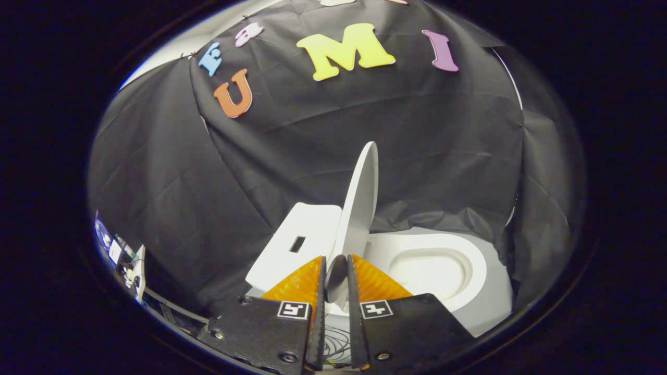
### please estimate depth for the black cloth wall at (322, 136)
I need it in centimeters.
89.1

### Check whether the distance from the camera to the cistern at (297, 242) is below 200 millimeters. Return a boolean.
false

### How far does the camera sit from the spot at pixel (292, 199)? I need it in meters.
1.253

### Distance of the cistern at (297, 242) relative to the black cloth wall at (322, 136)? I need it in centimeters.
68.9

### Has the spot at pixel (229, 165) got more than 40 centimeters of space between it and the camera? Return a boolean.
true

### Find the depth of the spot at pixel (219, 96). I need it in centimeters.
77.6

